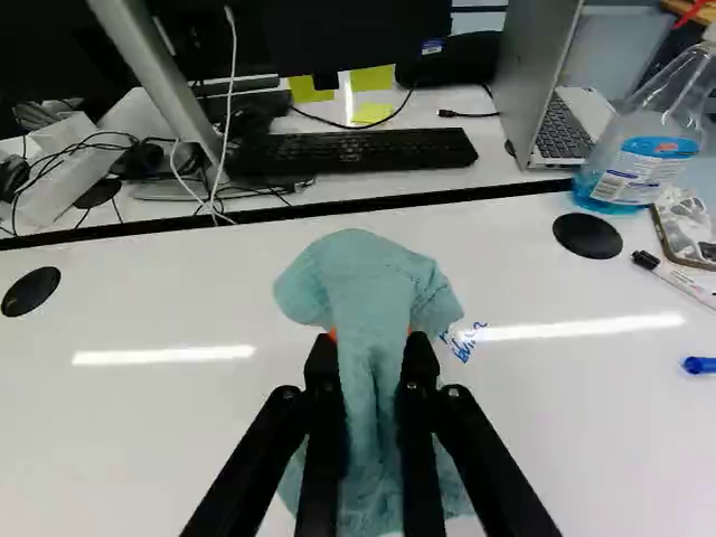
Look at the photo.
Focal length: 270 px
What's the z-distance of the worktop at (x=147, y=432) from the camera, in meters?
0.264 meters
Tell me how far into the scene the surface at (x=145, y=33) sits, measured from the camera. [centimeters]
28.7 centimeters
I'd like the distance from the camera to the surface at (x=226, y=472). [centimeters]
9.2 centimeters
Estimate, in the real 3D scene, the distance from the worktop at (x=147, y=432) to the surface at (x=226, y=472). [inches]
10.2 inches
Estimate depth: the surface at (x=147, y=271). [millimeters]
383 millimeters
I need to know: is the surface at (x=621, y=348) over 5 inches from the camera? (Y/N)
Y
